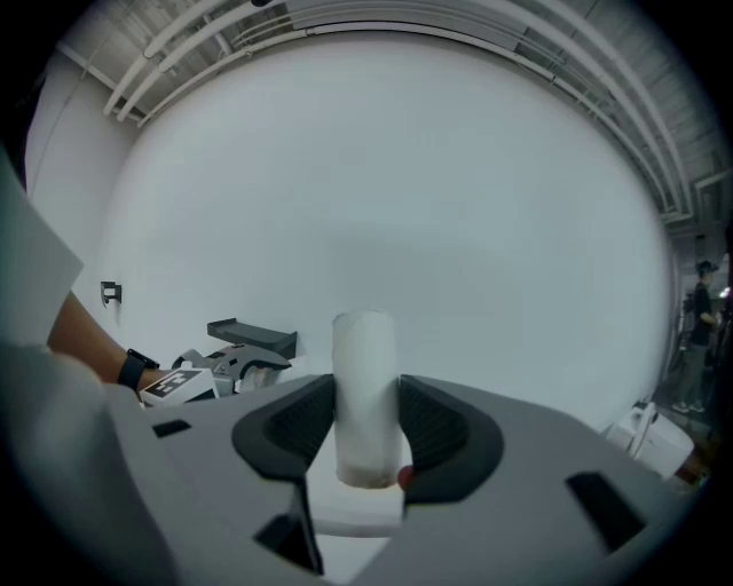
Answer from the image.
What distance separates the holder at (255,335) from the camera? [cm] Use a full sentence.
The camera is separated from the holder at (255,335) by 28 cm.

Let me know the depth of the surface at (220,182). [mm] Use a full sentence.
The depth of the surface at (220,182) is 357 mm.

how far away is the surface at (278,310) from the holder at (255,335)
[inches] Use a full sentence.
The holder at (255,335) and the surface at (278,310) are 3 in apart.

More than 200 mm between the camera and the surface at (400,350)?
Yes.

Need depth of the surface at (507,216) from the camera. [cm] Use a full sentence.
The distance between the lens and the surface at (507,216) is 32 cm.

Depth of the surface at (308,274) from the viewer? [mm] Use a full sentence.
Measured from the camera, the surface at (308,274) is 341 mm away.

